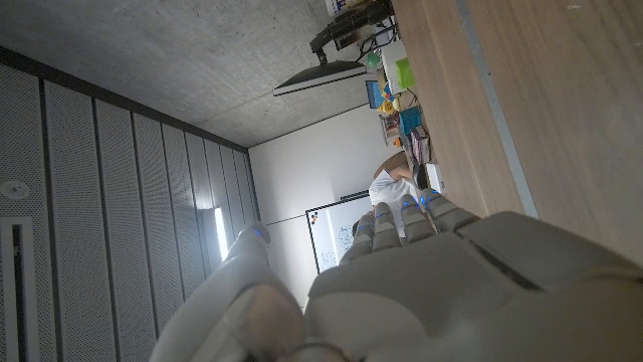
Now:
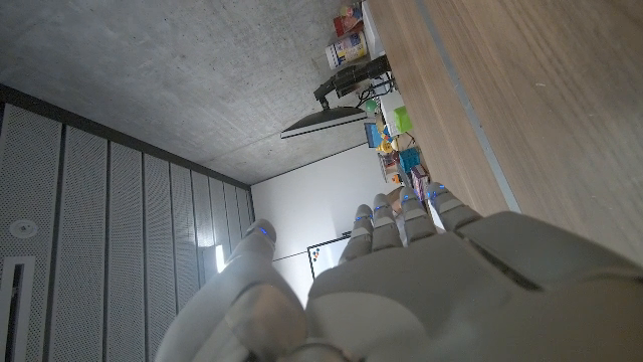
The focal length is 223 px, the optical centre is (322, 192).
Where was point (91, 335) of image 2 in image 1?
[99, 290]
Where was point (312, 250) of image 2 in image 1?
[311, 214]
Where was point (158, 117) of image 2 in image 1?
[142, 71]
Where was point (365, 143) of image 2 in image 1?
[366, 103]
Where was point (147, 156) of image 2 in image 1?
[136, 116]
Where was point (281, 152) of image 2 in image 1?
[278, 112]
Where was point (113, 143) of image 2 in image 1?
[97, 101]
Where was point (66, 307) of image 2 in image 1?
[70, 265]
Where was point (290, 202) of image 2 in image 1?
[289, 166]
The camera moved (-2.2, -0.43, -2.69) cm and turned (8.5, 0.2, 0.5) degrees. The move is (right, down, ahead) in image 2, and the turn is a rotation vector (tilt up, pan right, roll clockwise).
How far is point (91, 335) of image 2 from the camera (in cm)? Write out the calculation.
Match in image 1: (99, 290)
Lens distortion: small, but non-square pixels can throw off triangulation
Depth: about 103.6 cm
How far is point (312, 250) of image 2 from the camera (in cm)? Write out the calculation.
Match in image 1: (311, 214)
Lens distortion: small
Without the rotation = (311, 214) rotated by (-8.5, -0.2, -0.5) degrees = (310, 248)
Disparity in x = 310 - 312 = -2 px, too small to triangulate
Depth: about 207.5 cm
